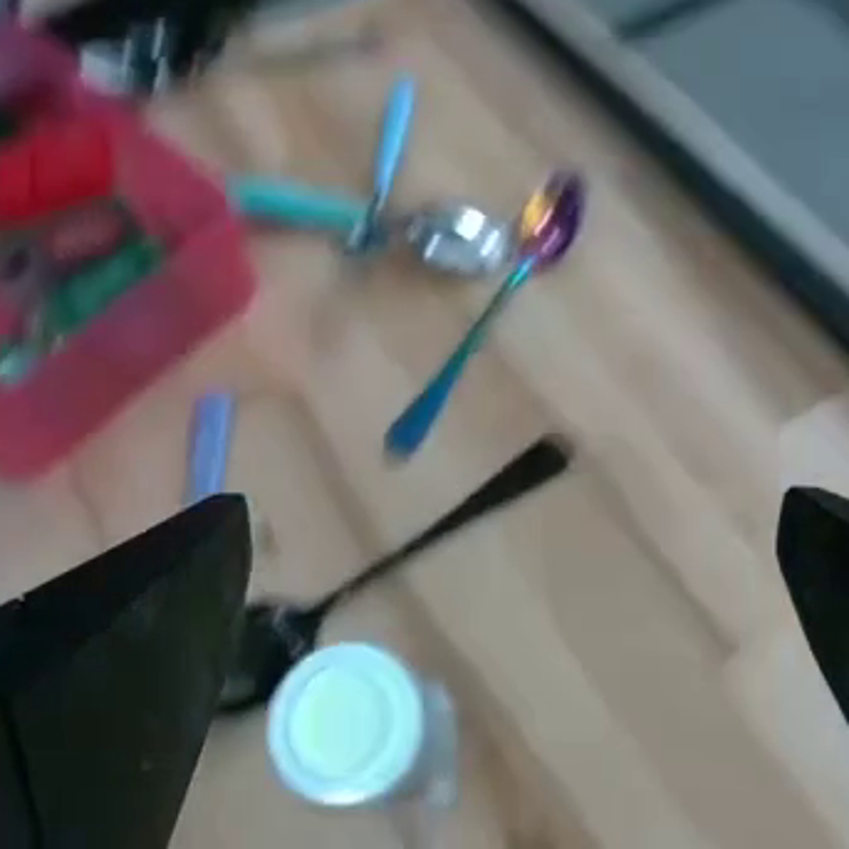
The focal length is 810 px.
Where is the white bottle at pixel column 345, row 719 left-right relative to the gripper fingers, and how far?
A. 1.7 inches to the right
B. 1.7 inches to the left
B

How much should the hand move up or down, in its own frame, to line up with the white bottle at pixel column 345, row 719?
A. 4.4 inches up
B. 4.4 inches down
B

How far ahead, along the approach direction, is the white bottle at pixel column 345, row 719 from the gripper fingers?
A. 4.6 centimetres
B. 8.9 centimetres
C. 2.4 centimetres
B

